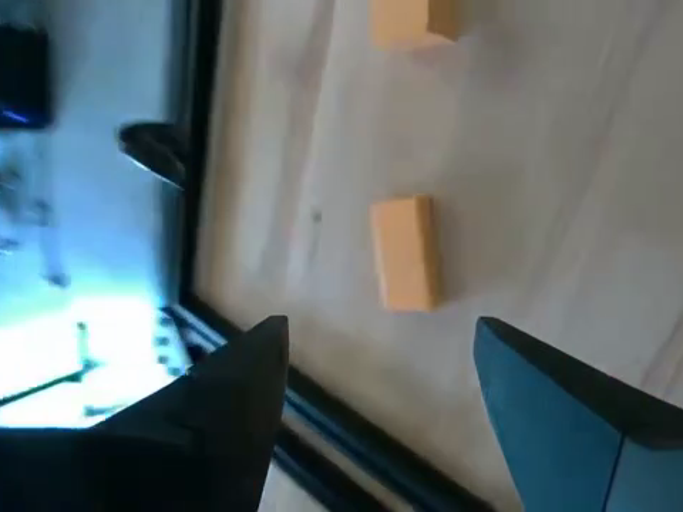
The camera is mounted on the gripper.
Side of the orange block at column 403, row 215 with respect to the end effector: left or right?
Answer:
right
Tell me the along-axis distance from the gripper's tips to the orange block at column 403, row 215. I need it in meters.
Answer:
approx. 0.138 m
